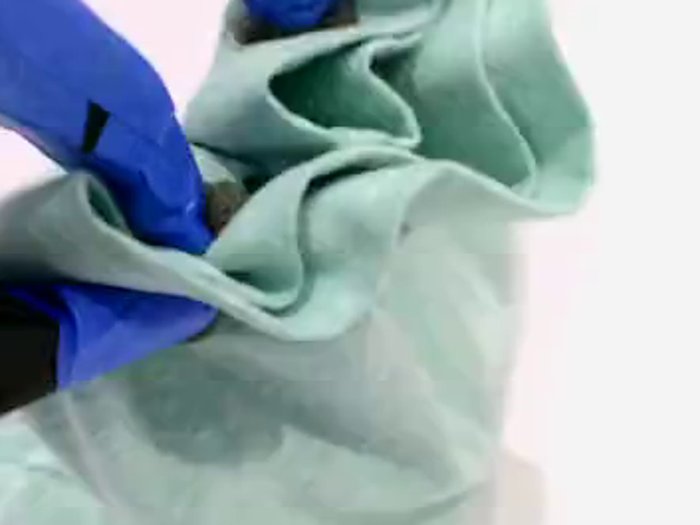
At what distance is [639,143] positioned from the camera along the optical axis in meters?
0.221

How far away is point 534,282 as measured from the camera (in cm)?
21.2

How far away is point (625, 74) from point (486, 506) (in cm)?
12.9

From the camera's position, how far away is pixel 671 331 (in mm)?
195

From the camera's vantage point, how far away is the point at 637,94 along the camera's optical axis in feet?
0.753

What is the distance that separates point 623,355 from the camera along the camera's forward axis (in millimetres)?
195

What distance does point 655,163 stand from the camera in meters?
0.217

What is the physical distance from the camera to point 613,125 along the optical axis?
0.744ft

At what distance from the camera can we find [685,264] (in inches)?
7.92

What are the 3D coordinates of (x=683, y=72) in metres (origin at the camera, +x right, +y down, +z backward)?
(0.084, -0.053, -0.228)

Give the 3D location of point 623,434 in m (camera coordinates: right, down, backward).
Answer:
(0.058, 0.041, -0.187)

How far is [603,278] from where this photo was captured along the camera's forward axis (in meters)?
0.206

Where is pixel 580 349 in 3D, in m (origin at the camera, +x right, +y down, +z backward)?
(0.052, 0.022, -0.199)
